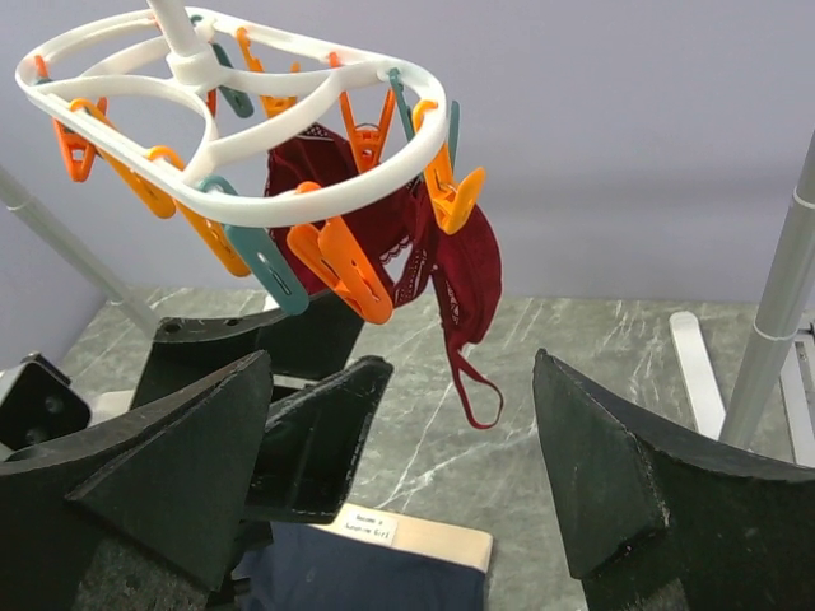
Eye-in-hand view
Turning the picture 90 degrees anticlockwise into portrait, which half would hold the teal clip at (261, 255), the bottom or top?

bottom

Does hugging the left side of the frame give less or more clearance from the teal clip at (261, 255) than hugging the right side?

less

